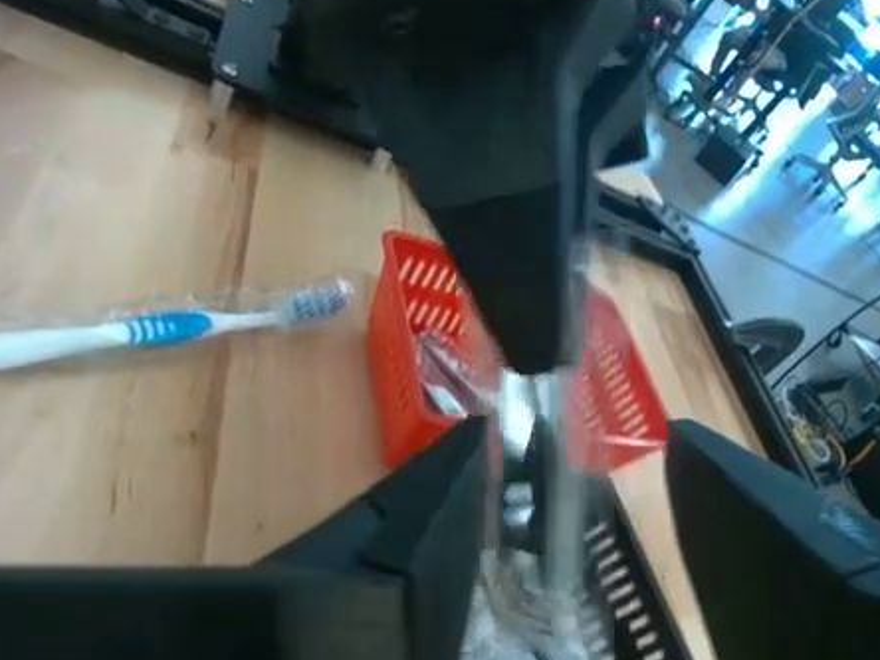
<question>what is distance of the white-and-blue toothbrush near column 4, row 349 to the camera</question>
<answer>About 22.6 centimetres.</answer>
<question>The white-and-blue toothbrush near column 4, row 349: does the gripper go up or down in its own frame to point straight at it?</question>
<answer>Down.</answer>
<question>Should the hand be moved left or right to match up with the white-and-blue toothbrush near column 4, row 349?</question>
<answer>Left.</answer>
